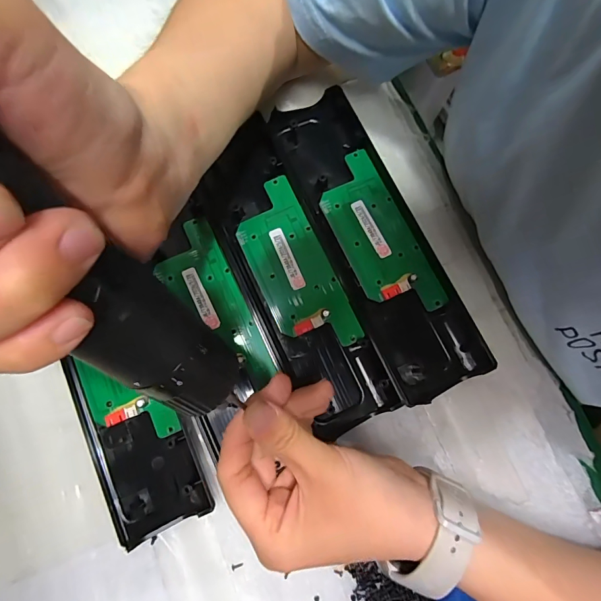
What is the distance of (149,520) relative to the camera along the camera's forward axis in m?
0.245

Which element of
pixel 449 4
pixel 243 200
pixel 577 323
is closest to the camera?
pixel 449 4

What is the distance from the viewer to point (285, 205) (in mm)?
284

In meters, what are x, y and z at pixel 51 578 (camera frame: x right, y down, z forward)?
(-0.163, 0.182, 0.243)

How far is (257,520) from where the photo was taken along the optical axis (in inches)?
7.02

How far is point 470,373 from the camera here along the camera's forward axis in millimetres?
267

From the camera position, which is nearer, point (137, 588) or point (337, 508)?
point (337, 508)

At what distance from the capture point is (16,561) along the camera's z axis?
247mm

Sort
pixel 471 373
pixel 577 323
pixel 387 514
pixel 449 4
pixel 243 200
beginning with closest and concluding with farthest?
pixel 387 514 → pixel 449 4 → pixel 577 323 → pixel 471 373 → pixel 243 200

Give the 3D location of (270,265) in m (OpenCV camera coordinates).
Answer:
(-0.022, -0.026, 0.278)

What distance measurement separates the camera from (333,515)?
7.04 inches

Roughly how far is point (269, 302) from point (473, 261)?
0.166 metres

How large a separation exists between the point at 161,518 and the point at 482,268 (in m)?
0.296

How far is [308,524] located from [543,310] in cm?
19.7

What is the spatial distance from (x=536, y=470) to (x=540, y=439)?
0.069 feet

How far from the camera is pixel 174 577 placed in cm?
24.5

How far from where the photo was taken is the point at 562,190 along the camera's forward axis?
0.649ft

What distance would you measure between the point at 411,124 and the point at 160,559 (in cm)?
38.4

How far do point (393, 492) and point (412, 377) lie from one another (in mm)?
106

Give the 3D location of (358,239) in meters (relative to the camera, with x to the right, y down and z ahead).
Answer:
(0.045, -0.047, 0.283)

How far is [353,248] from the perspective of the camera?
28.2cm

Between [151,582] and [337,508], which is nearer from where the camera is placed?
[337,508]

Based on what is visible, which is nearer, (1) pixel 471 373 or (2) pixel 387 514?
(2) pixel 387 514
